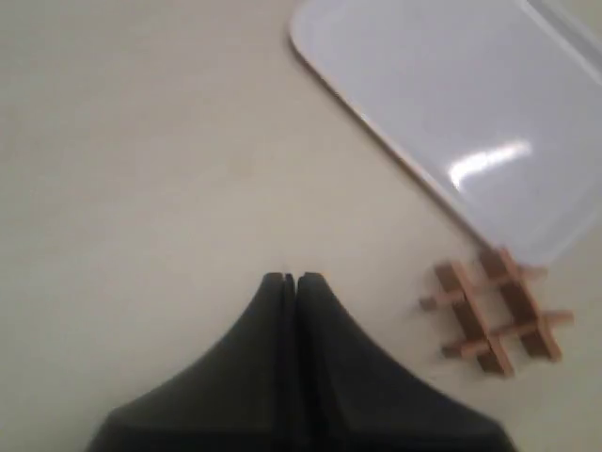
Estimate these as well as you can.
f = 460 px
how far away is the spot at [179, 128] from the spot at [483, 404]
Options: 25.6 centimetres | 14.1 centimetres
25.6 centimetres

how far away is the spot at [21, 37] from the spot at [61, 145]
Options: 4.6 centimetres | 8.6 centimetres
8.6 centimetres

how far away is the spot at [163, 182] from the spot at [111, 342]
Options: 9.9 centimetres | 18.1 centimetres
9.9 centimetres

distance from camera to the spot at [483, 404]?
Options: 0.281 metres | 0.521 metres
0.281 metres

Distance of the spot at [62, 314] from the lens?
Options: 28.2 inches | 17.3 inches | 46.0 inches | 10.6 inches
10.6 inches

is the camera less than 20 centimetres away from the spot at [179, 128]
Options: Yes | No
No

